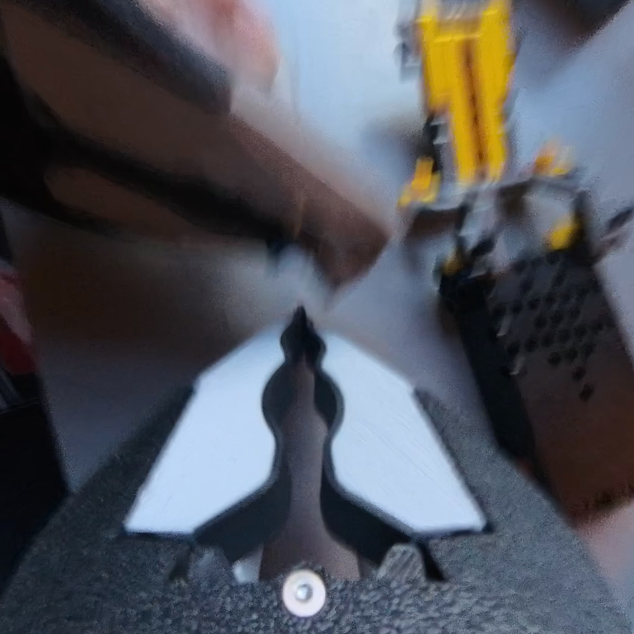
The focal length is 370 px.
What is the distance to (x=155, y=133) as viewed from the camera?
9.6 centimetres

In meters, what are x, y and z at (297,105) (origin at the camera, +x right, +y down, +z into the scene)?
(-0.010, -0.099, 0.191)

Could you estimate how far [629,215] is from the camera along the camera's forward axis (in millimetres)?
193

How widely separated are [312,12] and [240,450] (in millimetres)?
223

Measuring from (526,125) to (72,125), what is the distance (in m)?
0.214

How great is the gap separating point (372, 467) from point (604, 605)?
3.9 cm

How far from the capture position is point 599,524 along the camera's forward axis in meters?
0.164

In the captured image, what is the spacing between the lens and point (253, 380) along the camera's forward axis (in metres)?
0.097

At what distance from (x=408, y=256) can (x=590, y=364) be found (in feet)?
0.286

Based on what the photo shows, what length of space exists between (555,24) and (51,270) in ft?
0.974

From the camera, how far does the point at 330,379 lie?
0.326ft

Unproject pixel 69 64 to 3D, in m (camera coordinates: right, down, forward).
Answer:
(-0.051, -0.051, 0.082)

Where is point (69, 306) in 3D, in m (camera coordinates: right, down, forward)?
(-0.097, -0.003, 0.145)

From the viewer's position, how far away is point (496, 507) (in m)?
0.065

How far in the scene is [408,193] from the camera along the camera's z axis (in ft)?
0.588

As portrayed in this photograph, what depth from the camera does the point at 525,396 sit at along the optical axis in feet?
0.478

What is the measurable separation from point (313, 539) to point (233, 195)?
0.423 feet

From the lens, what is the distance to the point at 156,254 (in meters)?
0.157
